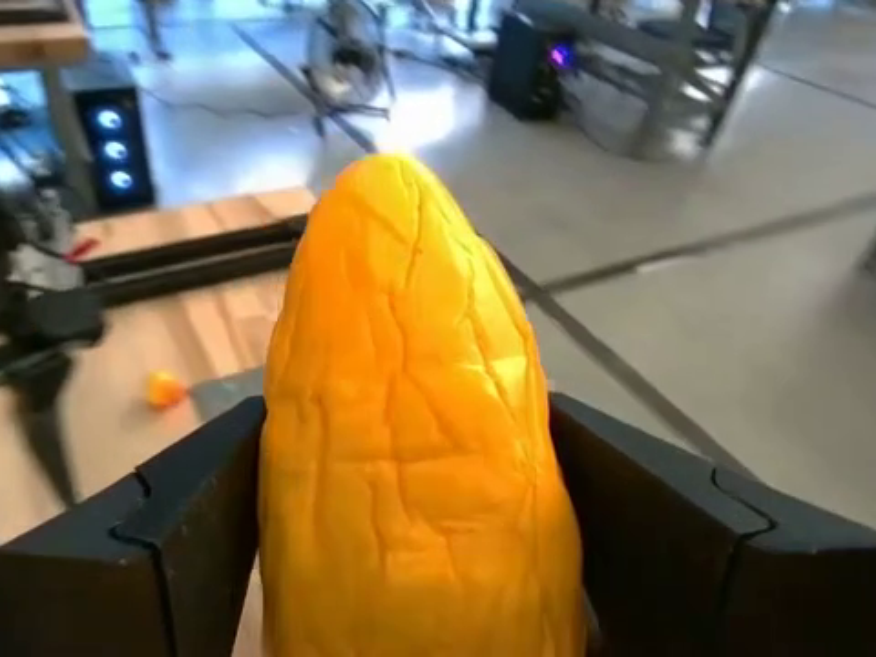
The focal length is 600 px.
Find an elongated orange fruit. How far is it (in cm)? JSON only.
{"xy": [420, 537], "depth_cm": 7.4}
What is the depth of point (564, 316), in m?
2.022
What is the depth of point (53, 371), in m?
0.284
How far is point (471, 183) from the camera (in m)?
2.730
